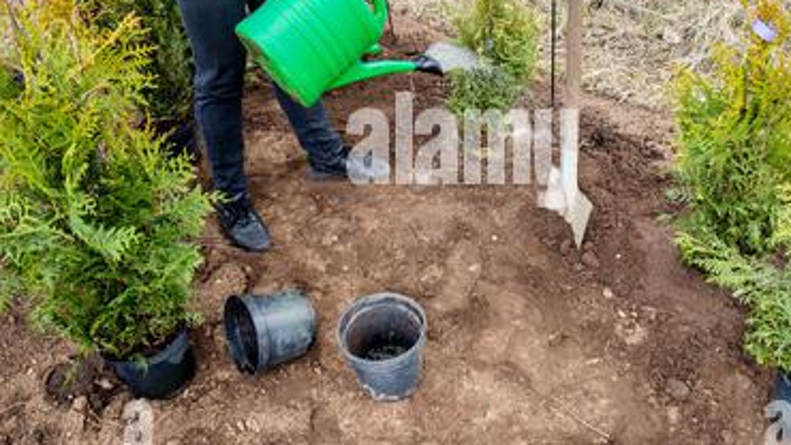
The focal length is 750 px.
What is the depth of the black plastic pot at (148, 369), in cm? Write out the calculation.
Endpoints: (113, 372), (191, 338)
Real size ≈ 29.7 cm
Size in the image = √((191 − 113)² + (372 − 338)²) = 85 px
Depth = focal length × real size / size in the image = 750 × 29.7 / 85 = 262.1 cm
